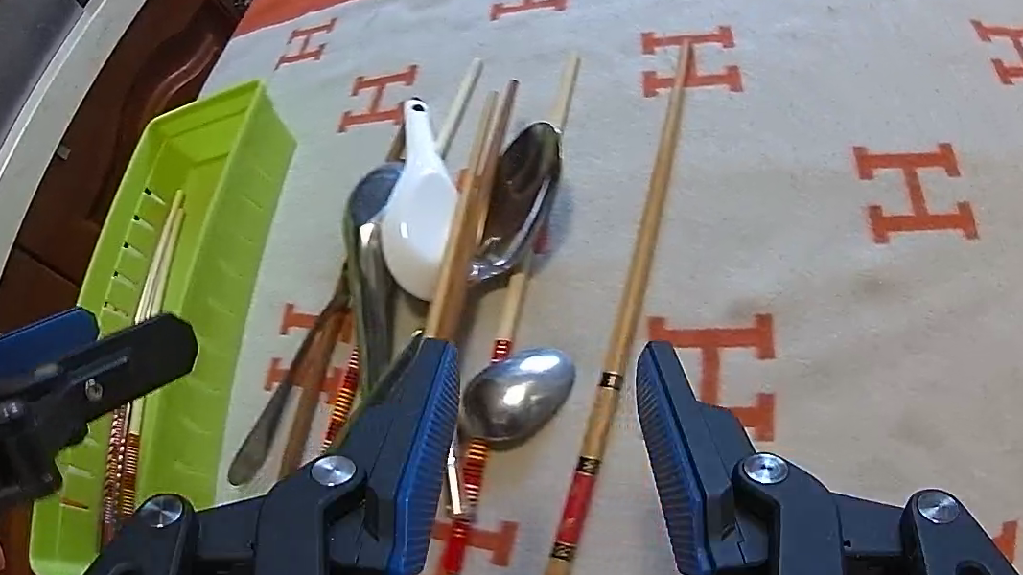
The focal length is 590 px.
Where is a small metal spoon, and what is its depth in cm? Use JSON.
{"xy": [511, 399], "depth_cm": 20.5}
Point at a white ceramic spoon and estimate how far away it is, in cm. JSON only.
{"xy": [421, 204], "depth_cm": 24.1}
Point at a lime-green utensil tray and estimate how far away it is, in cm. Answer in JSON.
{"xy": [223, 195], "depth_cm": 26.5}
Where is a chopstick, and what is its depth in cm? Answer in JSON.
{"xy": [607, 395], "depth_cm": 20.0}
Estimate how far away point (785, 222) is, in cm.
21.4
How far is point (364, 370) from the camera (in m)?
0.231
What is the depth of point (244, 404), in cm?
25.0
